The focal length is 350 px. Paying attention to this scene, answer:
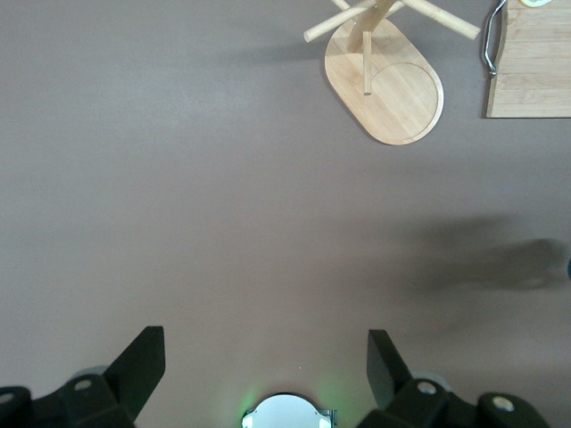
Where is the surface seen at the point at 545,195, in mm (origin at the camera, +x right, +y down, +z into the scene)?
(446, -38, 593)

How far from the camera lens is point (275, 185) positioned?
1.999ft

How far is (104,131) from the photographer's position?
597 millimetres

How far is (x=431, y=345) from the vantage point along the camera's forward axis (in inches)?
26.69

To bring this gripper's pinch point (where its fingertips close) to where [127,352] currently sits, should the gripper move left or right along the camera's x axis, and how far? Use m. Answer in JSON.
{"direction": "left", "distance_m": 0.048}

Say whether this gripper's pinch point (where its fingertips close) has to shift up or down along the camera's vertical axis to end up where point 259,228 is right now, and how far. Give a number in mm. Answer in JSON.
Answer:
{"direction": "up", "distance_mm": 42}

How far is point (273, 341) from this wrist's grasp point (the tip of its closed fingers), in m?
0.56

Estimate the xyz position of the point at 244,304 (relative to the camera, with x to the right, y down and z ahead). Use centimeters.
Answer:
(-8.6, 16.9, 67.2)

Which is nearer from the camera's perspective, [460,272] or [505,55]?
[505,55]

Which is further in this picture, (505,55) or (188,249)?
(188,249)

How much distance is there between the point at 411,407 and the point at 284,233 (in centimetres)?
53.7

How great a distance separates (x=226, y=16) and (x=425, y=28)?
12.31 inches

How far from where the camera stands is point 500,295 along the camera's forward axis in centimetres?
64.4

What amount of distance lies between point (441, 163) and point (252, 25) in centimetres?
38.5

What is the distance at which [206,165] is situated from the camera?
60.5cm

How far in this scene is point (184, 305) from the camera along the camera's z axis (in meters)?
0.68

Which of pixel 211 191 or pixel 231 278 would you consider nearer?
pixel 211 191

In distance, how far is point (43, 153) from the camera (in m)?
0.61

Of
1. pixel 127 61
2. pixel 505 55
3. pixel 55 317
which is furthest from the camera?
pixel 55 317

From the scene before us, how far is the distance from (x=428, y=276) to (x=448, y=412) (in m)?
0.59

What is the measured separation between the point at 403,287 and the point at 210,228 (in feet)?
1.24

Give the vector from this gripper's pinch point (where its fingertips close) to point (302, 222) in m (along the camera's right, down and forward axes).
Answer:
(0.035, -0.054, 0.460)

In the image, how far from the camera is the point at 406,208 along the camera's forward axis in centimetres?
61.0

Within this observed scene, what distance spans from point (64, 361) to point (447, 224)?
0.82 meters

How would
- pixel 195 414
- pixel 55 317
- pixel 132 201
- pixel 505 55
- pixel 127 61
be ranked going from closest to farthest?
pixel 505 55 → pixel 127 61 → pixel 132 201 → pixel 55 317 → pixel 195 414

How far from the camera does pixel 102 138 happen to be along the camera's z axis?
1.970 feet

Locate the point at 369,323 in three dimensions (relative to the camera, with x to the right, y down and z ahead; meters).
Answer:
(0.159, 0.205, 0.671)
